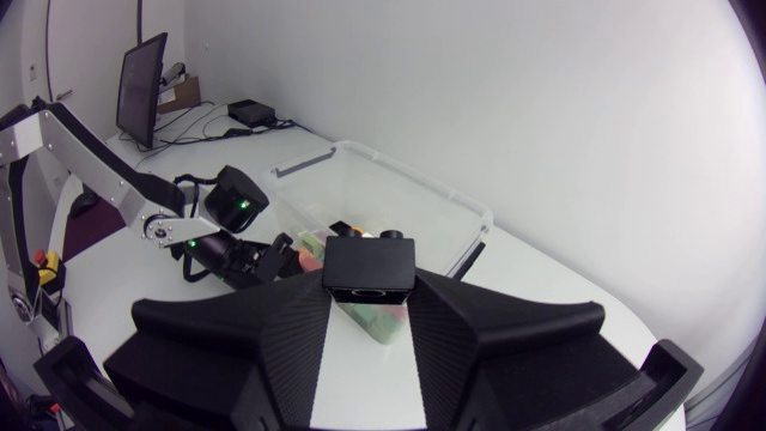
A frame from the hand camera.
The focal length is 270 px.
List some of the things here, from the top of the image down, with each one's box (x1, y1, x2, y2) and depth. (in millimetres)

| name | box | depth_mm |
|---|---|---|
| brown cardboard box | [157, 75, 201, 114] | 1664 |
| clear plastic storage bin | [260, 141, 492, 342] | 484 |

